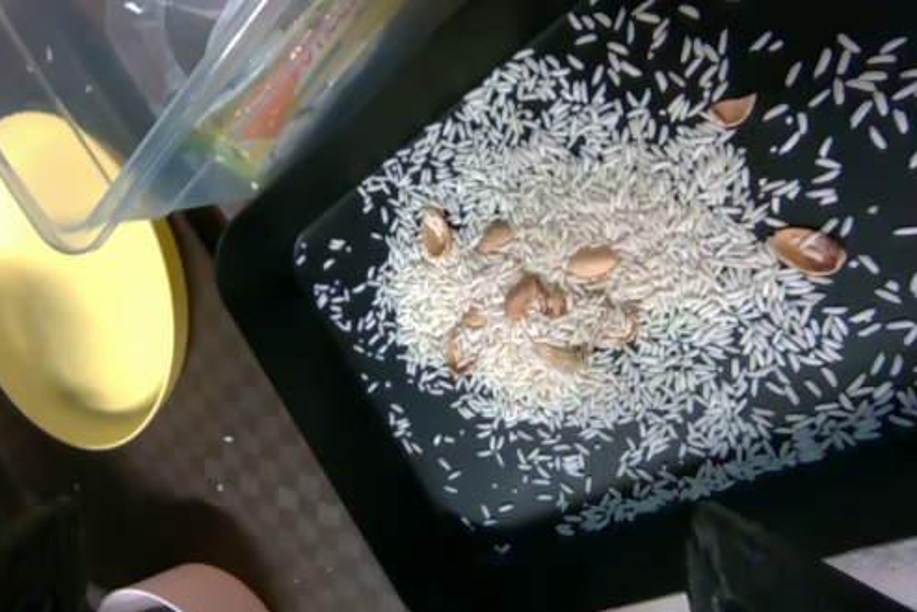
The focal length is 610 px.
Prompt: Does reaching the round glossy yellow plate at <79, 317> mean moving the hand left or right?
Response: Left for the round glossy yellow plate at <79, 317>.

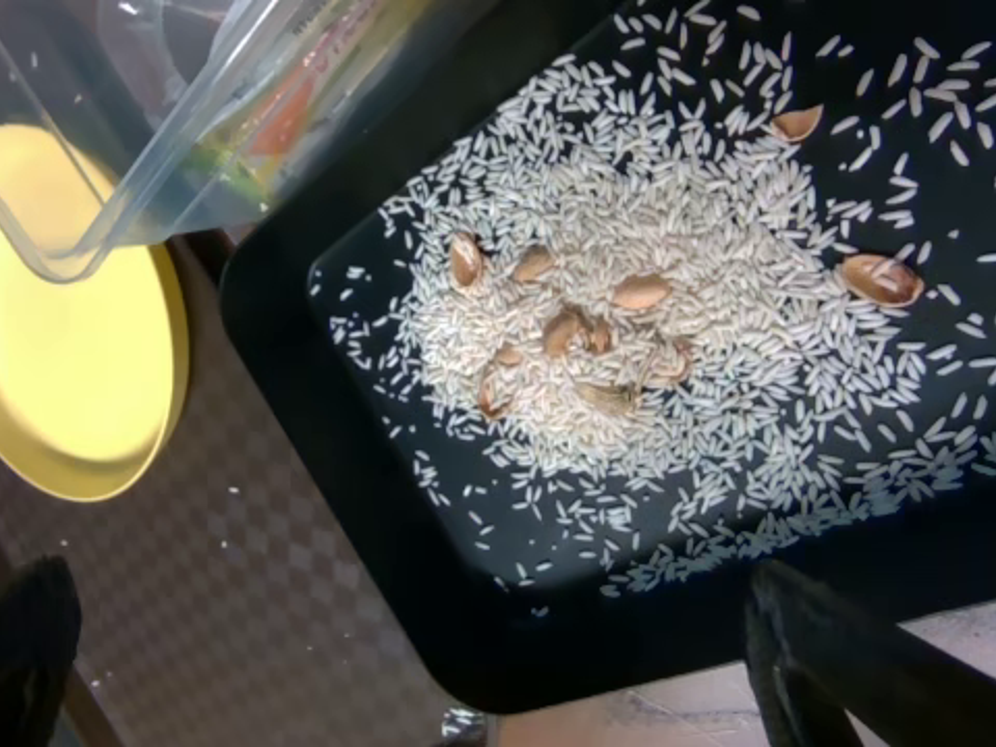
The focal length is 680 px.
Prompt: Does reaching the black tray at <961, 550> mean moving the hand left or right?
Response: Right for the black tray at <961, 550>.

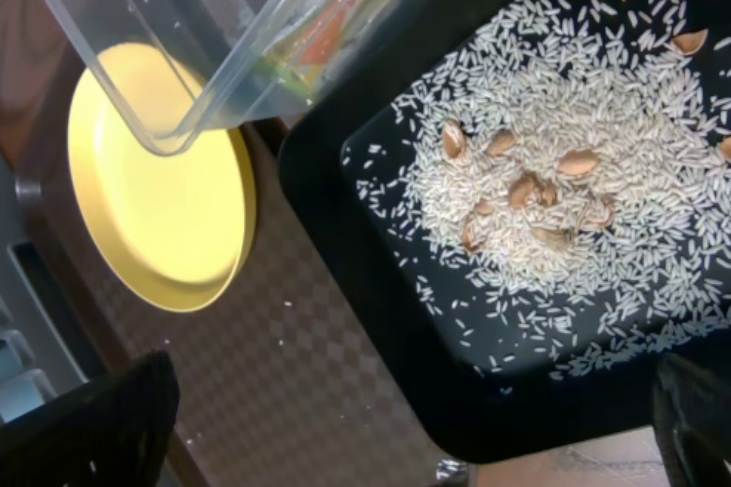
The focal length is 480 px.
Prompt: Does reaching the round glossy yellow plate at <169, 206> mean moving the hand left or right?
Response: Left for the round glossy yellow plate at <169, 206>.

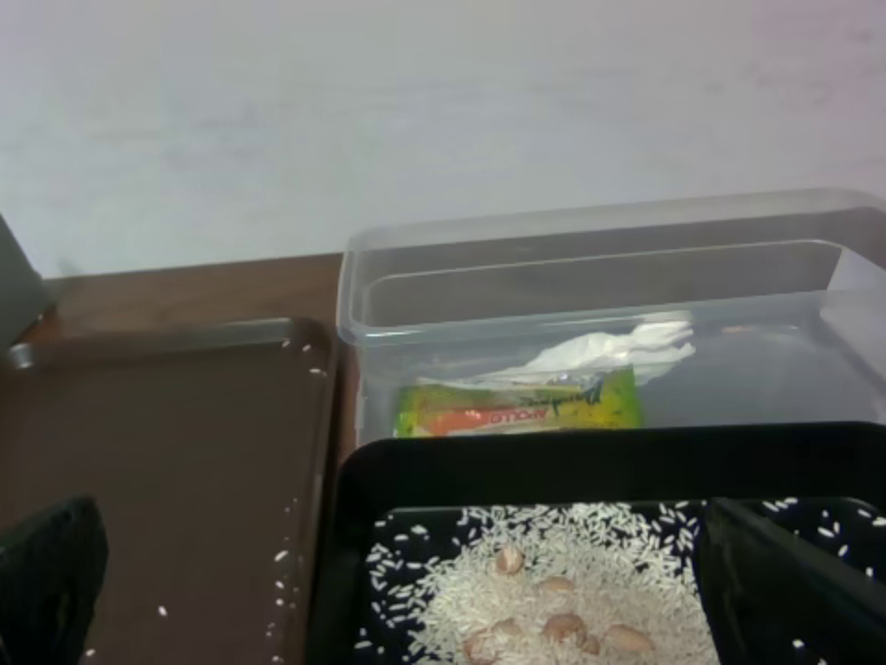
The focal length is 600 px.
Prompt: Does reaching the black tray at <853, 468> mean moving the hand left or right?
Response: Right for the black tray at <853, 468>.

